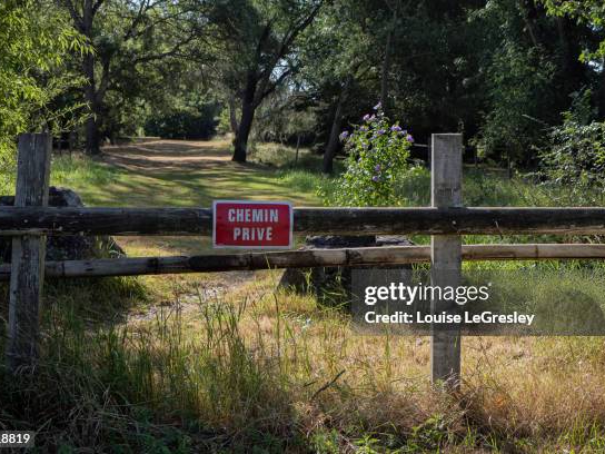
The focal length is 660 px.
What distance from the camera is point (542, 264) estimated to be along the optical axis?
6565 millimetres

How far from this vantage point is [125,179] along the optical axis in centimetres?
2060

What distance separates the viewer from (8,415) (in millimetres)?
3379

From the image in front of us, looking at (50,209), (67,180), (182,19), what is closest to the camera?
(50,209)

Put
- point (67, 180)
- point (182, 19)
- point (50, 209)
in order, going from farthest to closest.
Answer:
point (182, 19), point (67, 180), point (50, 209)

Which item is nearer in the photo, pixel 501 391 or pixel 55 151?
pixel 501 391

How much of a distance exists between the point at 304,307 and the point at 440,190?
2484 millimetres

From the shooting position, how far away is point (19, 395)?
3.54 meters

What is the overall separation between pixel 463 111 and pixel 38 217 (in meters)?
24.1

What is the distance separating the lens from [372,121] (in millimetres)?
9066

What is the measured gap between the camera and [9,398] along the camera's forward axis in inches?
139

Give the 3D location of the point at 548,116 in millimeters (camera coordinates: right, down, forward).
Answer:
(7160, -3218, 19309)

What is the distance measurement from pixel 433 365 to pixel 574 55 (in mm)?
19207

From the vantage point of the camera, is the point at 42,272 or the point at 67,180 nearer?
the point at 42,272

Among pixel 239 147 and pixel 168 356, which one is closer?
pixel 168 356

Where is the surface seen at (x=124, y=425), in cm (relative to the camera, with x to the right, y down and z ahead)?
(-92, 102, 337)

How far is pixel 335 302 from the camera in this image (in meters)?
6.07

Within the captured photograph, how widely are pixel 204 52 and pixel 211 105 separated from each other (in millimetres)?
31189

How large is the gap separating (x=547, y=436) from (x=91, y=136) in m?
28.1

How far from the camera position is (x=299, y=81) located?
2989 cm

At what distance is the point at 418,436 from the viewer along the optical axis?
3.54m

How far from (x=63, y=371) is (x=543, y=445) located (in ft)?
8.45

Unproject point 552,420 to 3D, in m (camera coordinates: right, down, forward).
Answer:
(1.37, 1.06, 3.64)
